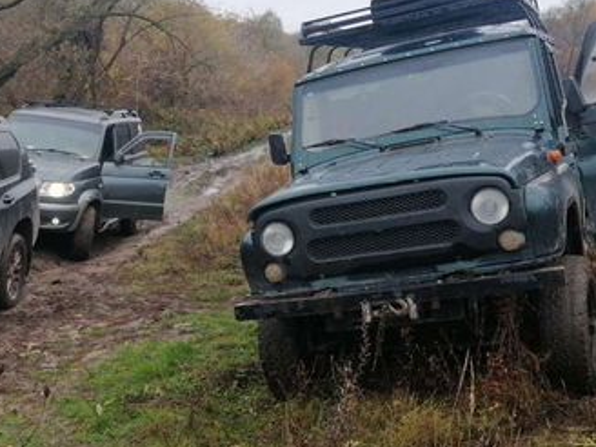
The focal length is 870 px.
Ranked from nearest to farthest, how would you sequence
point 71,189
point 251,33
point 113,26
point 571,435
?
point 571,435 < point 71,189 < point 113,26 < point 251,33

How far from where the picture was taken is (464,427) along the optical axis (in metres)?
4.37

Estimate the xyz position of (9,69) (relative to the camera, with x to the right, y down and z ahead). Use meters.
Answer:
(-7.35, -3.92, 21.94)

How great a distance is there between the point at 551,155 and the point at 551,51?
4.33 ft

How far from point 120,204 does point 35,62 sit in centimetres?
1501

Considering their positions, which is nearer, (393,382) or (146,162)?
(393,382)

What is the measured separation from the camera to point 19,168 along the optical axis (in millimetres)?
8447

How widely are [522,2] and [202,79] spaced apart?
26.5m

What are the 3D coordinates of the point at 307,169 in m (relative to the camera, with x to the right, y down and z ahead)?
(0.07, -0.36, 5.90)

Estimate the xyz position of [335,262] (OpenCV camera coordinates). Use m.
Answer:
(0.20, 0.21, 4.80)

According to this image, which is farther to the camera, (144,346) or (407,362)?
(144,346)

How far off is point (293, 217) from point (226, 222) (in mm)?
6830

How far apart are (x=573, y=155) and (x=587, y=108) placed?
480mm

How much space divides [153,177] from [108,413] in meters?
6.71

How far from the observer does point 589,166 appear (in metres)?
6.43

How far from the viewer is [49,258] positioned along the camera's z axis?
10.6m

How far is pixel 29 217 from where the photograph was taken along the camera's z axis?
848 centimetres

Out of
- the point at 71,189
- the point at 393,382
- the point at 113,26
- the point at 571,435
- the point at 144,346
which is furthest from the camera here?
the point at 113,26

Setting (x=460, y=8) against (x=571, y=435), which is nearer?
(x=571, y=435)

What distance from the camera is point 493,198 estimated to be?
15.0 ft

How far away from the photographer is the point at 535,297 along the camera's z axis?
4.81m

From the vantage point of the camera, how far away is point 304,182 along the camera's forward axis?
531cm

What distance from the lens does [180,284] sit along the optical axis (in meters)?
9.12
